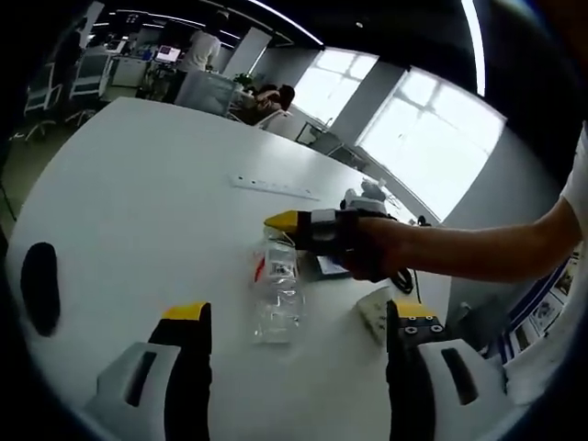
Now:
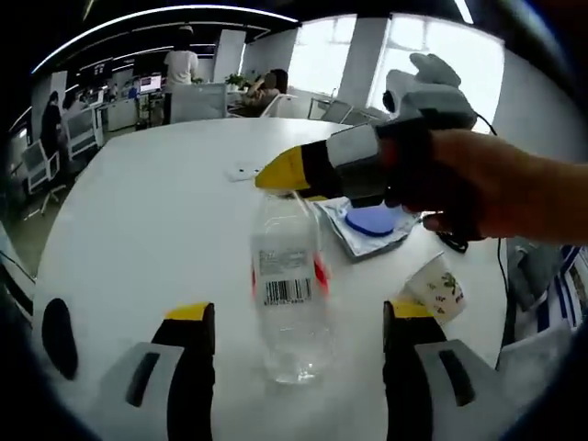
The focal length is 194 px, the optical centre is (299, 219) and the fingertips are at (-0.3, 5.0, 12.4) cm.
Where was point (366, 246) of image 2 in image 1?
[330, 268]
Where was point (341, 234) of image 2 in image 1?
[315, 256]
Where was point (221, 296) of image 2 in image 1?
[215, 285]
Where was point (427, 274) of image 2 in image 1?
[375, 298]
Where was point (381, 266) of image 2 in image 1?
[339, 286]
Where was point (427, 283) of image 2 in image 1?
[374, 304]
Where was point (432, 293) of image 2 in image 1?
[376, 313]
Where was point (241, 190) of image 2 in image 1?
[239, 197]
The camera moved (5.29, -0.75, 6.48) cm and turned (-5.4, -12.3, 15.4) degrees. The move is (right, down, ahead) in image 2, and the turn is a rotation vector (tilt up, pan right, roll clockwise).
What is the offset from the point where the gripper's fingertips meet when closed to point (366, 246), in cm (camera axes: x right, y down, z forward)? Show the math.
Match in image 1: (330, 268)
Lens distortion: small
Corrected for the turn = (330, 268) rotated by (5.4, 12.3, -15.4) degrees = (384, 236)
Parallax in x = 384 - 366 = 18 px
Pixels from centre = 384 - 299 = 85 px
Depth = (focal length * move right - pixels from centre * move ahead) / parallax = (194 * 5.29 - 85 * 6.48) / 18 = (1026.26 - 550.8) / 18 = 475.46 / 18 = 26.4 cm
Right of the camera: about 9.6 cm
Down from the camera: about 4.0 cm
Offset = (right, down, depth) - fingertips = (9.6, 4.0, 26.4) - (-0.3, 5.0, 12.4) = (9.9, -1.0, 14.0) cm
Would the fingertips close on that exact spot? no
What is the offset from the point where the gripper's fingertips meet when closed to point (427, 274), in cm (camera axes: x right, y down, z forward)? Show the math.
Match in image 1: (375, 298)
Lens distortion: large, but it mostly cancels out here
Corrected for the turn = (375, 298) rotated by (5.4, 12.3, -15.4) degrees = (443, 255)
Parallax in y = 255 - 274 = -19 px
Pixels from centre = 255 - 219 = 36 px
Depth = (focal length * move down - pixels from centre * move ahead) / parallax = (194 * (-0.75) - 36 * 6.48) / (-19) = (-145.5 - 233.28) / (-19) = -378.78 / (-19) = 19.9 cm
Right of the camera: about 16.3 cm
Down from the camera: about 7.0 cm
Offset = (right, down, depth) - fingertips = (16.3, 7.0, 19.9) - (-0.3, 5.0, 12.4) = (16.6, 2.0, 7.5) cm
Would the fingertips close on that exact spot? no
